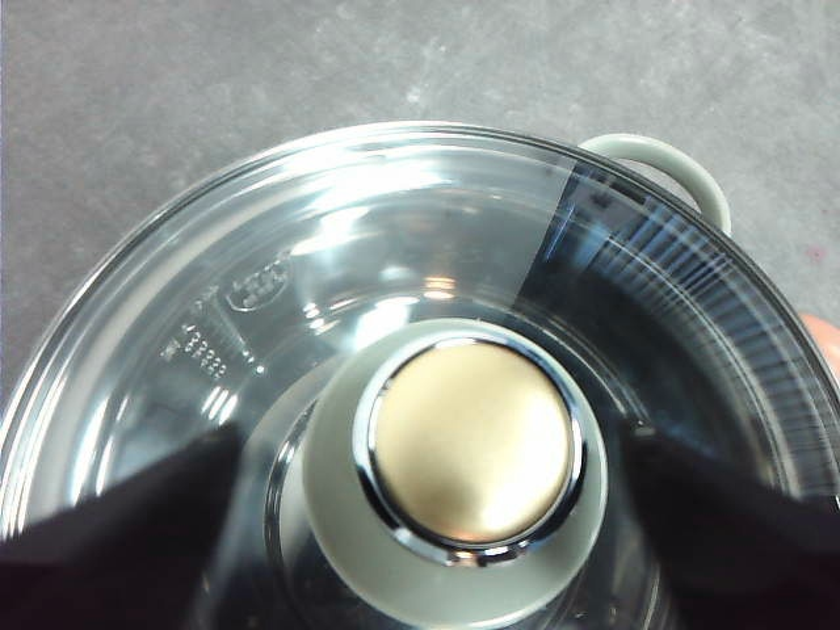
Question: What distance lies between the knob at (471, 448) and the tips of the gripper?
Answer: 17 millimetres

